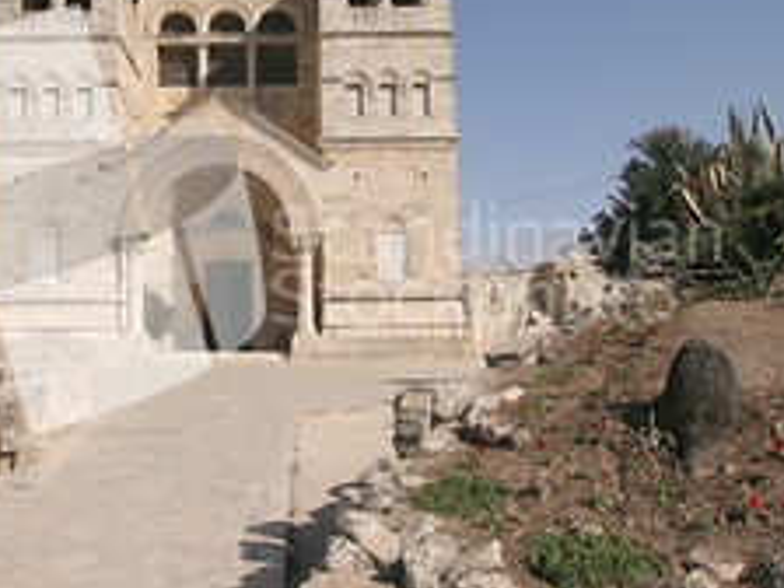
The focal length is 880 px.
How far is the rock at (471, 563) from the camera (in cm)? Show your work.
Edges: (446, 572), (503, 555)
Real span ~ 26.4 cm
Span in pixels = sqrt((503 - 446)**2 + (572 - 555)**2) = 59 px
Depth = focal length * real span / span in pixels = 880 * 26.4 / 59 = 393.8 cm
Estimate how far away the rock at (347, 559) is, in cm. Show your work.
Edges: (322, 551), (378, 571)
Real span ~ 28.3 cm
Span in pixels = sqrt((378 - 322)**2 + (571 - 551)**2) = 59 px
Depth = focal length * real span / span in pixels = 880 * 28.3 / 59 = 422.1 cm
